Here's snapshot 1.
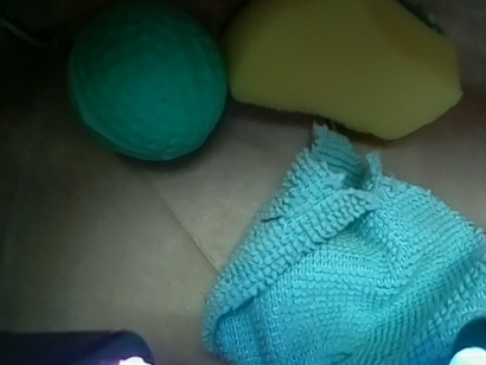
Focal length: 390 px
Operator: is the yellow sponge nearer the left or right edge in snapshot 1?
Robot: right
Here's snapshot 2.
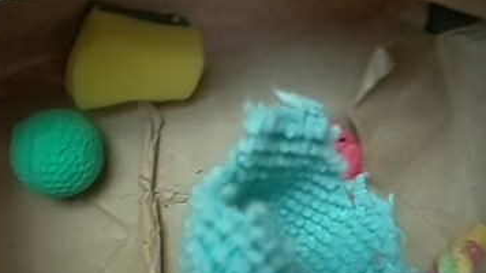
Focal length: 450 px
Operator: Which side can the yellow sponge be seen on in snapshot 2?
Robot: left
